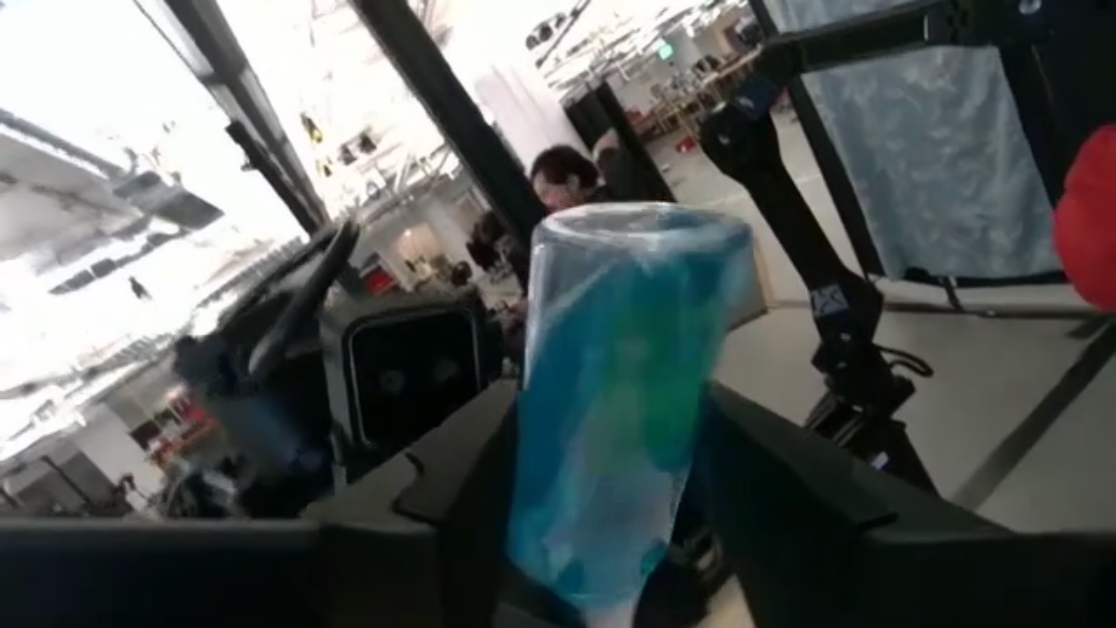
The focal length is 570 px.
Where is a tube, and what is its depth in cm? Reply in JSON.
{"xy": [621, 393], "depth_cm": 8.9}
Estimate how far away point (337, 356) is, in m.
0.178
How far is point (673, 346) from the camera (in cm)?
8.7
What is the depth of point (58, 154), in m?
2.665
